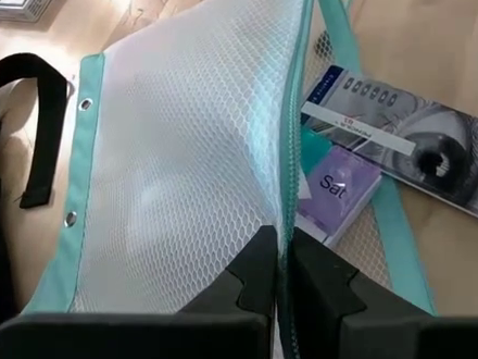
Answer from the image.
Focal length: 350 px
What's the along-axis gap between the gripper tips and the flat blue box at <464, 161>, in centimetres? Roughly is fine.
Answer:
Something like 10 centimetres.
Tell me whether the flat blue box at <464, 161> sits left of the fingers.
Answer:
no
